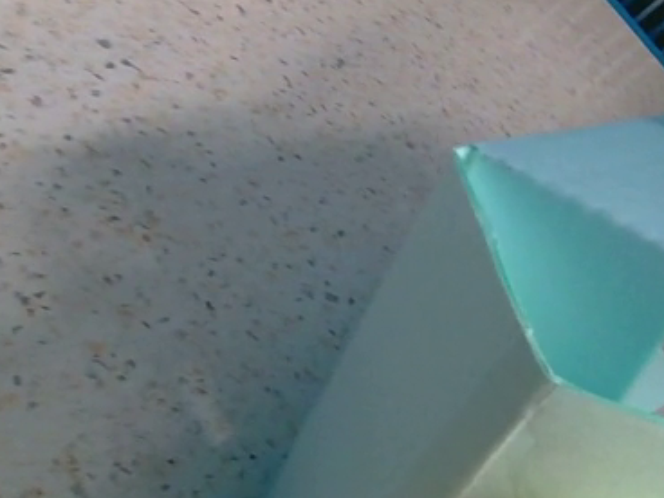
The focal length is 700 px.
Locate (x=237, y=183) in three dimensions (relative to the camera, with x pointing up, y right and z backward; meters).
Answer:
(0.020, -0.030, -0.220)

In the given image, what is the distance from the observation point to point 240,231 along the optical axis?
0.210 m

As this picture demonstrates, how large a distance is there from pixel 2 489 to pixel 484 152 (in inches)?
4.31

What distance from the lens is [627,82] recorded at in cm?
52.1

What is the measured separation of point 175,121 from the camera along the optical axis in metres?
0.219

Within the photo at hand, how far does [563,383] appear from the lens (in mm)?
78

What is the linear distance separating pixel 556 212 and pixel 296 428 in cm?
10.4

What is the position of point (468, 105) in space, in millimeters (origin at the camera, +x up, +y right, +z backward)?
(68, 64, -348)

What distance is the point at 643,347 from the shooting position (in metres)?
0.088

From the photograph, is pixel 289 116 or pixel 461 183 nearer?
pixel 461 183

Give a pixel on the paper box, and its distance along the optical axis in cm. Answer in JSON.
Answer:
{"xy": [410, 470], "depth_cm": 10.0}

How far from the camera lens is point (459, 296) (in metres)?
0.102

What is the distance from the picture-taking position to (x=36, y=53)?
0.198m

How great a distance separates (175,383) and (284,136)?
0.361 feet

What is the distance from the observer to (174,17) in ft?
0.810

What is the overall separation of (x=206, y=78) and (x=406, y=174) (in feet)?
0.290

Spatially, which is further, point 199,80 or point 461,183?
point 199,80

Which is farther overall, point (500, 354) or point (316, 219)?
point (316, 219)
